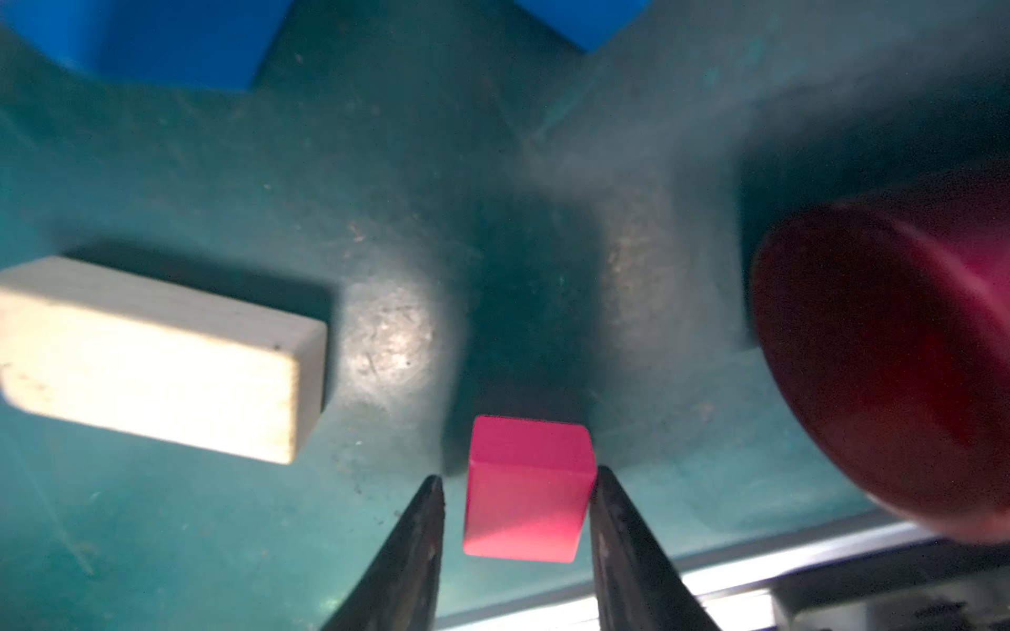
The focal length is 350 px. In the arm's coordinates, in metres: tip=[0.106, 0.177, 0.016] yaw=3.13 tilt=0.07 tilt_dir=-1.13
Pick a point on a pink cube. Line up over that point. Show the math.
Pink cube: pixel (527, 487)
Where the gripper would land: (503, 491)
Offset right in the picture ≈ 0.006 m
Offset up in the picture ≈ 0.008 m
Picture right, in the arm's axes = (cos(yaw), sin(yaw)) = (cos(3.13), sin(3.13)) = (-1.000, 0.012)
Picture up, in the arm's axes = (-sin(yaw), cos(yaw)) = (-0.012, -1.000)
Move = offset right · picture right + offset up · picture up = 0.006 · (-1.000, 0.012) + 0.008 · (-0.012, -1.000) = (-0.006, -0.008) m
New position = tip + move = (0.106, 0.177) + (-0.006, -0.008) = (0.100, 0.169) m
Distance to move = √((-0.006)² + (-0.008)²) = 0.010 m
Lined up to begin with (within 0.02 m)? 0.010 < 0.02, so yes
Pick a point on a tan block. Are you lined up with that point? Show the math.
Tan block: pixel (158, 360)
Where the gripper would land: (503, 491)
Offset right in the picture ≈ -0.069 m
Offset up in the picture ≈ 0.043 m
Picture right, in the arm's axes = (cos(yaw), sin(yaw)) = (cos(3.13), sin(3.13)) = (-1.000, 0.012)
Picture up, in the arm's axes = (-sin(yaw), cos(yaw)) = (-0.012, -1.000)
Move = offset right · picture right + offset up · picture up = -0.069 · (-1.000, 0.012) + 0.043 · (-0.012, -1.000) = (0.068, -0.044) m
New position = tip + move = (0.106, 0.177) + (0.068, -0.044) = (0.174, 0.133) m
Distance to move = √(0.068² + (-0.044)²) = 0.081 m
Lined up (within 0.02 m)? 0.081 ≥ 0.02, so no
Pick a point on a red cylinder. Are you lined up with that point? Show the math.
Red cylinder: pixel (896, 355)
Where the gripper would land: (503, 491)
Offset right in the picture ≈ 0.053 m
Offset up in the picture ≈ 0.057 m
Picture right, in the arm's axes = (cos(yaw), sin(yaw)) = (cos(3.13), sin(3.13)) = (-1.000, 0.012)
Picture up, in the arm's axes = (-sin(yaw), cos(yaw)) = (-0.012, -1.000)
Move = offset right · picture right + offset up · picture up = 0.053 · (-1.000, 0.012) + 0.057 · (-0.012, -1.000) = (-0.054, -0.056) m
New position = tip + move = (0.106, 0.177) + (-0.054, -0.056) = (0.052, 0.121) m
Distance to move = √((-0.054)² + (-0.056)²) = 0.078 m
Lined up (within 0.02 m)? 0.078 ≥ 0.02, so no
